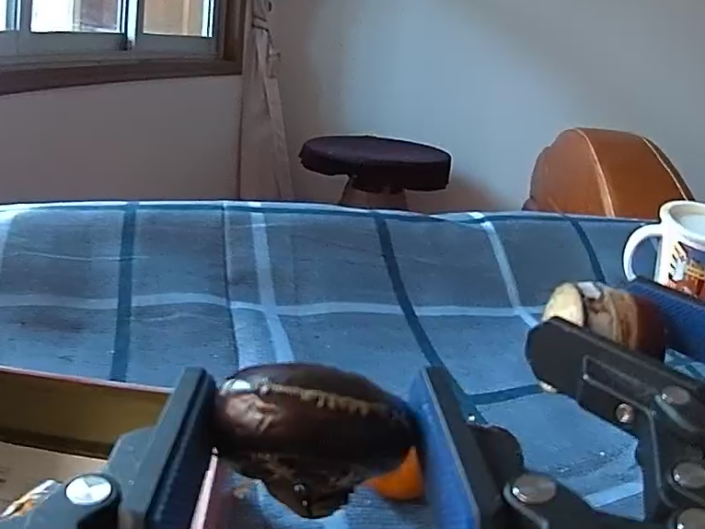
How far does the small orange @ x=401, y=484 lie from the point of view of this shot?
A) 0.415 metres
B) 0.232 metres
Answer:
B) 0.232 metres
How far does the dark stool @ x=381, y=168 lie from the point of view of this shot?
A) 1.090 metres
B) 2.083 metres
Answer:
B) 2.083 metres
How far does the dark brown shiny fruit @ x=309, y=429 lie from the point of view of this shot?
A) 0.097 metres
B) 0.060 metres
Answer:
A) 0.097 metres
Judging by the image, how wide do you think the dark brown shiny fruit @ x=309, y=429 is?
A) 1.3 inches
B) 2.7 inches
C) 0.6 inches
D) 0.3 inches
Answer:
A) 1.3 inches
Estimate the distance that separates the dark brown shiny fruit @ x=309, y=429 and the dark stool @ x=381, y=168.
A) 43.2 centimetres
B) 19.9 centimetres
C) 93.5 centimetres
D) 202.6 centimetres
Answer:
D) 202.6 centimetres
